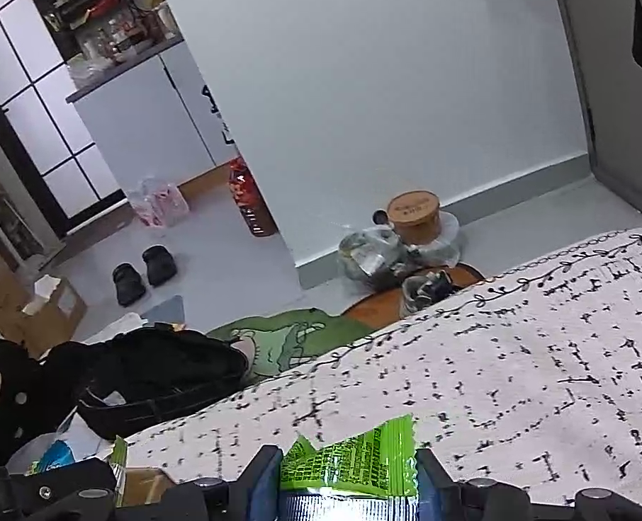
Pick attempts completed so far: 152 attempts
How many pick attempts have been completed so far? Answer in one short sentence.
So far, 152 attempts have been completed.
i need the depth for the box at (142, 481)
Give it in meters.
0.33
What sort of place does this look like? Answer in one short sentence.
It looks like a lived-in room in a home, with a bed and a pale floor.
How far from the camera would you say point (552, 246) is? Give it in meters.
1.24
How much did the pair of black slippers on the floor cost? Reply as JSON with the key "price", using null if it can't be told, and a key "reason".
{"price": null, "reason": "The photo doesn't show what the slippers cost."}
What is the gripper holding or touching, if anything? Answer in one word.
Packet
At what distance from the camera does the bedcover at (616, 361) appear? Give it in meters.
0.34
